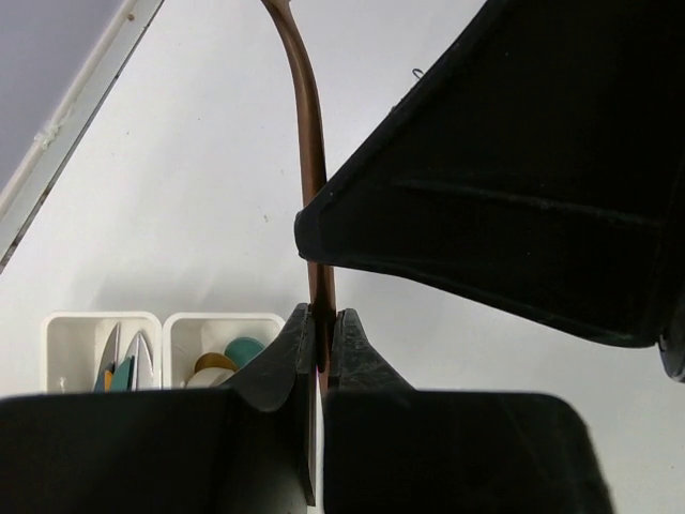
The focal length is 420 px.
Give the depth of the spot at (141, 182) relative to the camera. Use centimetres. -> 39.2 cm
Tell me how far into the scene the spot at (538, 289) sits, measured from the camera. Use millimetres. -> 79 mm
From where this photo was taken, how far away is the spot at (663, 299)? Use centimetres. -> 6.7 cm
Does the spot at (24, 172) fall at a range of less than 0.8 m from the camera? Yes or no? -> yes
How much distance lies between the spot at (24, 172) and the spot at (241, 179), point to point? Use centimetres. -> 21.0 cm
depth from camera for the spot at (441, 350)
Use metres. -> 0.381 m
